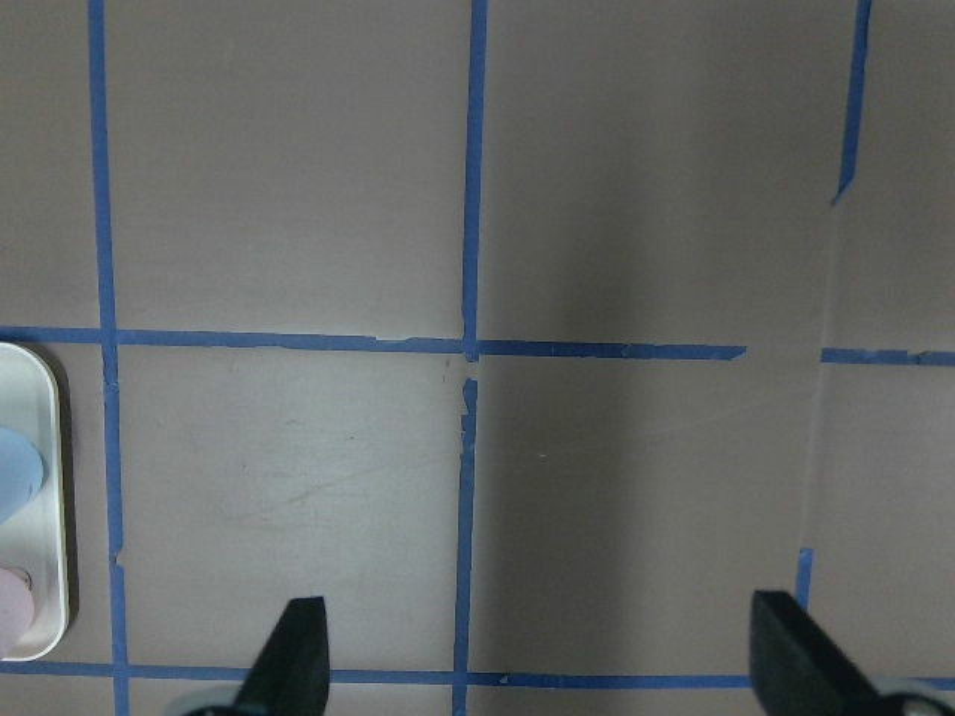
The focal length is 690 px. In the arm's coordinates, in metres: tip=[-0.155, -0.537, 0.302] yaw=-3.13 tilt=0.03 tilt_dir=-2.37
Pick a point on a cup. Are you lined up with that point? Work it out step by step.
Cup: pixel (21, 463)
Where the gripper would land: (492, 404)
Offset right in the image ≈ -0.307 m
Offset up in the image ≈ -0.029 m
Image right, in the arm's axes = (cos(yaw), sin(yaw)) = (cos(-3.13), sin(-3.13)) = (-1.000, -0.012)
Image up, in the arm's axes = (-sin(yaw), cos(yaw)) = (0.012, -1.000)
Move = offset right × image right + offset up × image up = -0.307 × (-1.000, -0.012) + (-0.029) × (0.012, -1.000) = (0.307, 0.033) m
Target = tip + move = (-0.155, -0.537) + (0.307, 0.033) = (0.152, -0.504) m
Length of the move = √(0.307² + 0.033²) = 0.309 m
Lined up (within 0.02 m)? 0.309 ≥ 0.02, so no
